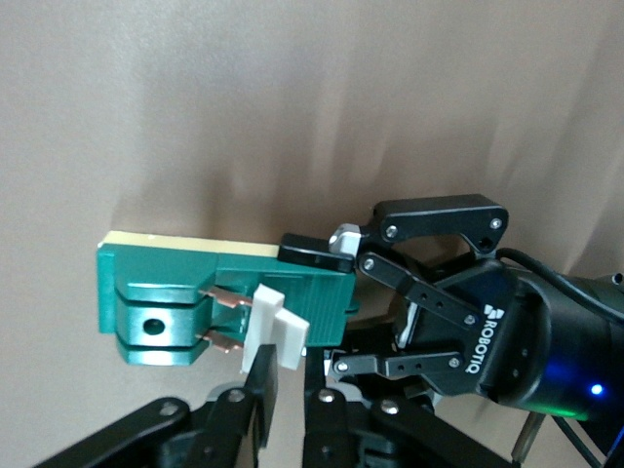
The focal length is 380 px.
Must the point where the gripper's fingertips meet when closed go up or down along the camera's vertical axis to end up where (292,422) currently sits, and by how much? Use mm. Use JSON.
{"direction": "down", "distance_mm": 68}

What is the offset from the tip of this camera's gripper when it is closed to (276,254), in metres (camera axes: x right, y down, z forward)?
(-0.009, -0.050, 0.028)

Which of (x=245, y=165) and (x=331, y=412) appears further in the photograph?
(x=245, y=165)

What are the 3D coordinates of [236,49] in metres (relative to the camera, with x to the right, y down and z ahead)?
(-0.035, -0.084, 0.169)

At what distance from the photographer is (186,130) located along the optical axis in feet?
0.583

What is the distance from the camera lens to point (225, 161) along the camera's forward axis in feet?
0.611

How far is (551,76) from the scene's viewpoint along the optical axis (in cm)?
20.1

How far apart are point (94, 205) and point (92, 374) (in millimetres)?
102

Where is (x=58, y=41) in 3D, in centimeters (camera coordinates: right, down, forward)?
(-10.7, -8.1, 15.6)

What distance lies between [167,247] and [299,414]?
0.151 m

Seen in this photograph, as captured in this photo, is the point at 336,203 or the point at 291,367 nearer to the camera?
the point at 291,367

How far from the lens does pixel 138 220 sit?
0.618 ft

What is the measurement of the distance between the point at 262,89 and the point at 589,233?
225 mm

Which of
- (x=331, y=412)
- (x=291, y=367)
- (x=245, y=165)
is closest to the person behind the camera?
(x=331, y=412)

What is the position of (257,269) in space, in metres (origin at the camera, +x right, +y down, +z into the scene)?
(-0.026, 0.016, 0.175)

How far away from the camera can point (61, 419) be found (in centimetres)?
22.2

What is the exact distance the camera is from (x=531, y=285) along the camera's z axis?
0.177 metres

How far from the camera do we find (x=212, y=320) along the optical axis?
0.564 ft

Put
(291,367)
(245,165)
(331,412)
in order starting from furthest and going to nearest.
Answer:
1. (245,165)
2. (291,367)
3. (331,412)

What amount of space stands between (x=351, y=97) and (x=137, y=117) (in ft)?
0.332

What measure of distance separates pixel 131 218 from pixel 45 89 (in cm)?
6.6

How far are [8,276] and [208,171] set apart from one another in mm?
113

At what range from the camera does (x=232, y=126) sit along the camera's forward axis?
0.593 ft

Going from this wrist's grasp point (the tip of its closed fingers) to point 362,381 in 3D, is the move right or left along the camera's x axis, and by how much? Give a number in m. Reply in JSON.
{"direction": "right", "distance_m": 0.037}

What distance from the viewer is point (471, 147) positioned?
0.680 ft

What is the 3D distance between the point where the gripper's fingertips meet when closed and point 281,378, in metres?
0.083

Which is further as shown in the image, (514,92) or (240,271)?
(514,92)
